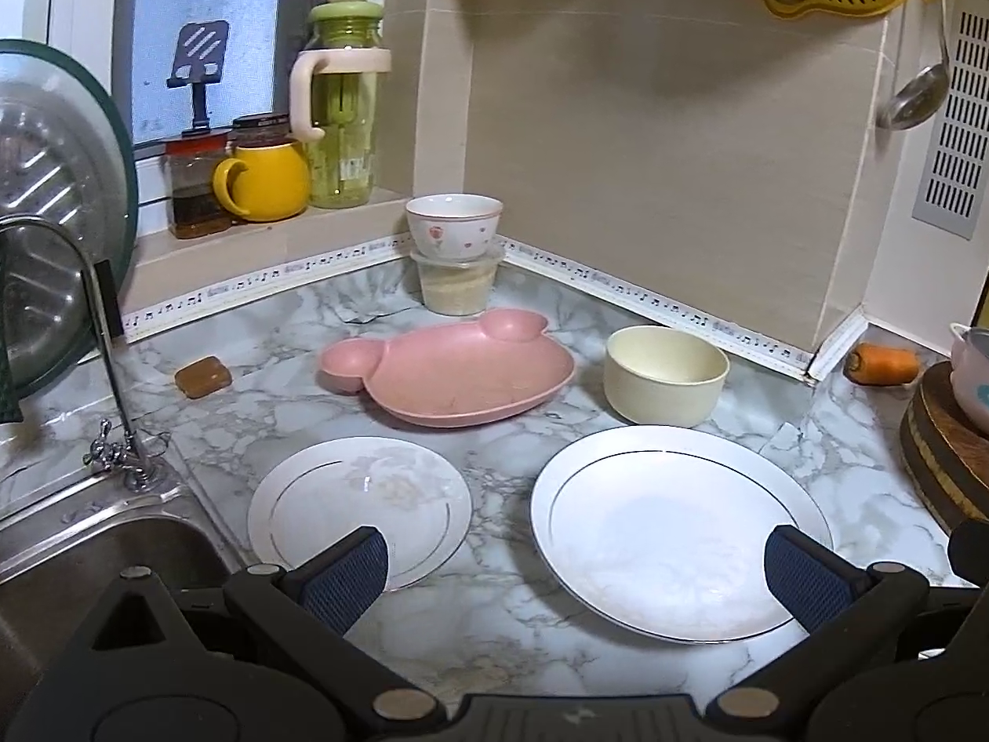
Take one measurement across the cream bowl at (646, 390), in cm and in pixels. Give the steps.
Physical size ≈ 10.4 cm
Edges: (604, 370), (724, 380)
Apparent size = √((724 − 604)² + (380 − 370)²) = 120 px
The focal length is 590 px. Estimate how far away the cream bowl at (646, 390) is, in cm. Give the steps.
Depth = focal length × physical size / apparent size = 590 × 10.4 / 120 = 51.1 cm
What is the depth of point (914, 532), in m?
0.431
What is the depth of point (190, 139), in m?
0.460
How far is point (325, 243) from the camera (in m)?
0.610
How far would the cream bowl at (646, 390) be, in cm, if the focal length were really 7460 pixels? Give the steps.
Depth = focal length × physical size / apparent size = 7460 × 10.4 / 120 = 646.5 cm
